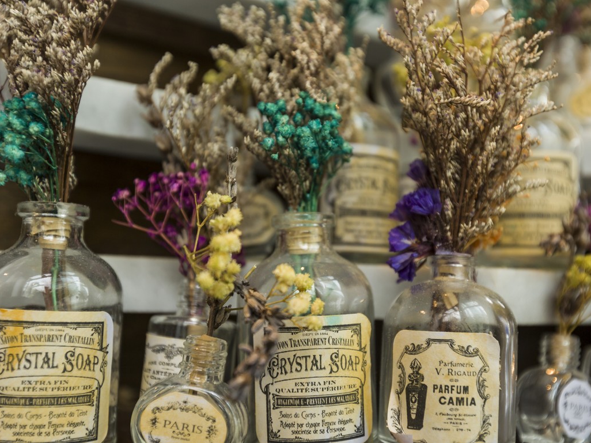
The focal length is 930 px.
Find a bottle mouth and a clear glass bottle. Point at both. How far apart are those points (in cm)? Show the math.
Bottle mouth: pixel (53, 210), depth ≈ 44.0 cm
Clear glass bottle: pixel (541, 200), depth ≈ 52.8 cm
Gap across the image ≈ 25.2 cm
Depth gap = 52.8 - 44.0 = 8.8 cm
Straight-line distance = sqrt(gap across the image^2 + depth gap^2) = sqrt(25.2^2 + 8.8^2) = 26.7 cm
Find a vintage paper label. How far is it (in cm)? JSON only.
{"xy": [366, 197], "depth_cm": 52.3}
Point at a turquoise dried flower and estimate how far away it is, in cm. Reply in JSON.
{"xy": [303, 148], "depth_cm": 45.2}
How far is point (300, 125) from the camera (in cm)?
46.1
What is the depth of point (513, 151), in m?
0.459
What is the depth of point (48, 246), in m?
0.442
